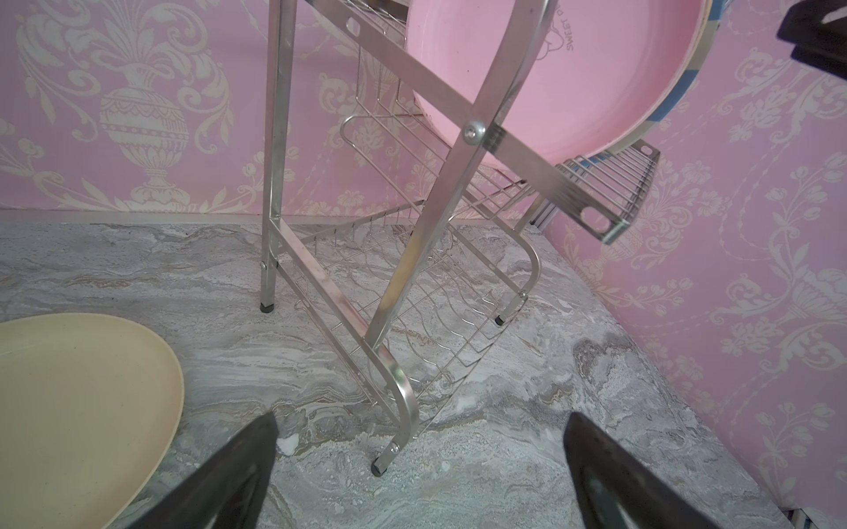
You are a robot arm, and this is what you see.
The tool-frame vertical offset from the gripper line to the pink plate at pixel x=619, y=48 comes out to 11.9 cm up.
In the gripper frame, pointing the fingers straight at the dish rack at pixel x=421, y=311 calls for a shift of 0.8 cm right and 20.4 cm down.
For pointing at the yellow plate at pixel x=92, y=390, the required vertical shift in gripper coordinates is down.
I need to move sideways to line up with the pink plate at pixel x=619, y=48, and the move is 14.8 cm right.
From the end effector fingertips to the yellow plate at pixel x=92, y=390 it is 35.4 cm.
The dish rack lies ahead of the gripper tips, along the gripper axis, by 34.2 cm.
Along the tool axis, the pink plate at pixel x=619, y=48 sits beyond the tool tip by 19.3 cm.
